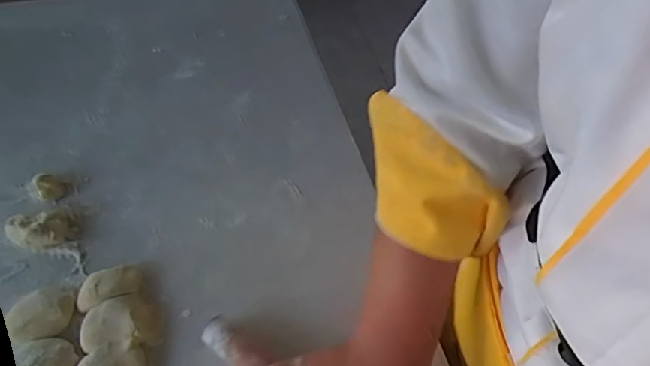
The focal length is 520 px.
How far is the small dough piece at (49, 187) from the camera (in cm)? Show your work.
Endpoints: (32, 187), (67, 187)
True size ≈ 3.5 cm
Size in pixels = 67 − 32 = 35 px
Distance = focal length × true size / size in pixels = 520 × 3.5 / 35 = 52.0 cm
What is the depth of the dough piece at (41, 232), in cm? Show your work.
Endpoints: (6, 235), (78, 225)
True size ≈ 6.9 cm
Size in pixels = √((78 − 6)² + (235 − 225)²) = 73 px
Distance = focal length × true size / size in pixels = 520 × 6.9 / 73 = 49.2 cm
